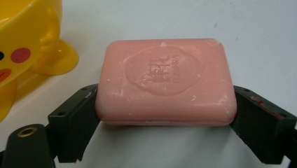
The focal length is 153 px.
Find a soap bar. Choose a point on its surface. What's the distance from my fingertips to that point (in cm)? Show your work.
Where the fingertips would meet: at (161, 94), depth ≈ 11.4 cm
Soap bar: at (165, 82), depth ≈ 7.9 cm
Ahead = object depth − fingertip depth = 7.9 − 11.4 = -3.5 cm
Right of the fingertips ≈ -0.1 cm
Down from the fingertips ≈ -0.8 cm
Distance = √(ahead² + right² + down²) = √((-3.5)² + (-0.1)² + (-0.8)²) = 3.6 cm
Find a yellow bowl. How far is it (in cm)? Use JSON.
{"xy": [28, 42], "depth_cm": 8.1}
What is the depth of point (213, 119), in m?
0.074
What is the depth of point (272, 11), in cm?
14.2
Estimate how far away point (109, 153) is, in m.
0.095
